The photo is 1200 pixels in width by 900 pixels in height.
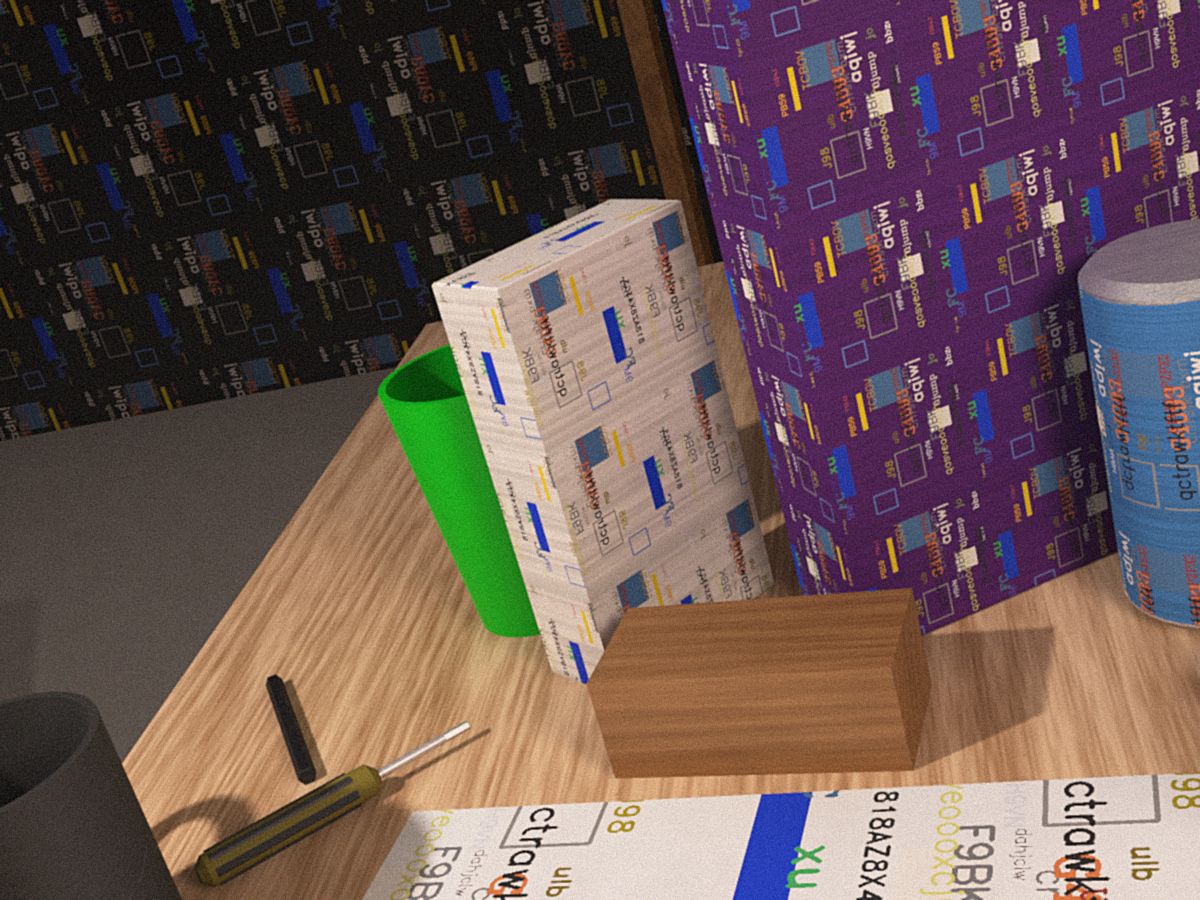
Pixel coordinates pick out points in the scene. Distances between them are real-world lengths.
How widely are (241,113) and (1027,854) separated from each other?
10.044ft

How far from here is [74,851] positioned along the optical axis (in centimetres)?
43.9

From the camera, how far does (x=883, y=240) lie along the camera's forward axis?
0.50m

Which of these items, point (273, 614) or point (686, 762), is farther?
point (273, 614)

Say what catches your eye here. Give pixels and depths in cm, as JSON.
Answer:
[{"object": "screwdriver", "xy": [303, 817], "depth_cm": 53.2}]

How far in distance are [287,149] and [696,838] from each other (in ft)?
9.74

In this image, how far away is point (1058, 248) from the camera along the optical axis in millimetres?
527

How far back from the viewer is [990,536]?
55.1cm

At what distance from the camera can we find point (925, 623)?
1.811ft

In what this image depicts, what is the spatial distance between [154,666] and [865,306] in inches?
79.85

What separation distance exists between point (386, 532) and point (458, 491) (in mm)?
176

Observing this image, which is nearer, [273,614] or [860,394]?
[860,394]

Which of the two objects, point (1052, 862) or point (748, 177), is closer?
point (1052, 862)

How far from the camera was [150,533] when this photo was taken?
2.88 metres

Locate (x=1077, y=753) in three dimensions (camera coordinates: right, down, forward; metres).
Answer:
(0.144, 0.091, 0.471)

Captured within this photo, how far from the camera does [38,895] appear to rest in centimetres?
43.3

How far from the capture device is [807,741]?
0.49 meters

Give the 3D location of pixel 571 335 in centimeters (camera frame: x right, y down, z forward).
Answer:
(-1.0, -3.9, 53.3)
